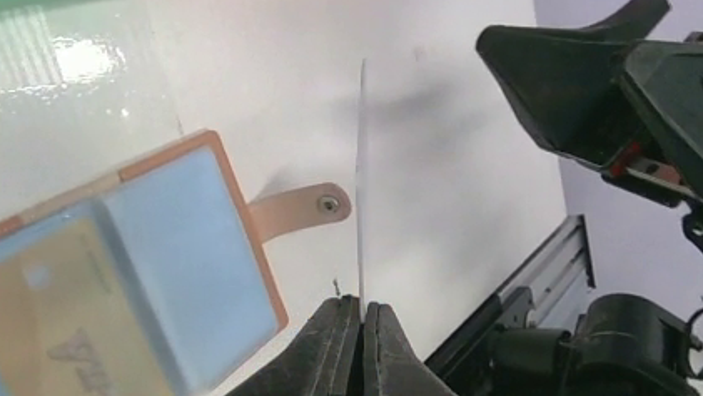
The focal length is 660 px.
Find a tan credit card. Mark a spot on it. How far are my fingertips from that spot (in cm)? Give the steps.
Where the fingertips would meet: pixel (362, 309), depth ≈ 15.0 cm
Tan credit card: pixel (50, 316), depth ≈ 22.8 cm
Forward = object depth − fingertip depth = 22.8 − 15.0 = 7.8 cm
Right of the fingertips ≈ -11.2 cm
Down from the fingertips ≈ 1.1 cm
Distance = √(forward² + right² + down²) = √(7.8² + (-11.2)² + 1.1²) = 13.7 cm
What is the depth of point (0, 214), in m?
0.223
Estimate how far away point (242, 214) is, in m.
0.314
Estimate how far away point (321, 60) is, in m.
0.379
